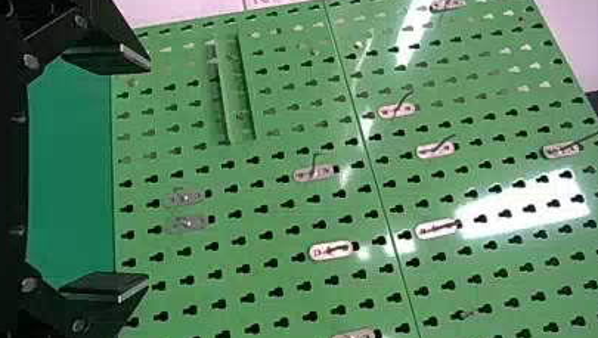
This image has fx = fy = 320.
Q1. camera to the spot at pixel (273, 67) distance pls
Report lengths in cm. No need to be exact.
A1. 73 centimeters.

Q2. What is the true 3D distance from the spot at pixel (296, 219) to the spot at pixel (511, 52) (cm)? No need to be exact.
A2. 64 centimeters.

Q3. Tell me if the spot at pixel (296, 219) is beyond 100 centimeters from the camera. (Y/N)
A3. N.

Q4. Figure out whether the spot at pixel (93, 188) or the spot at pixel (479, 170) is nearer the camera.
A4. The spot at pixel (93, 188).

Q5. Between the spot at pixel (479, 170) and the spot at pixel (517, 298), what's the distance (cm)? No need to be exact.
A5. 25 centimeters.

Q6. Report the depth value at the spot at pixel (318, 65). Report lengths in cm. No need to be exact.
A6. 73 centimeters.

Q7. please estimate depth for the spot at pixel (511, 52)
Report lengths in cm. No need to be exact.
A7. 75 centimeters.

Q8. What's the distance between the spot at pixel (93, 188) and the spot at pixel (273, 67) (cm)? No need to be exact.
A8. 44 centimeters.

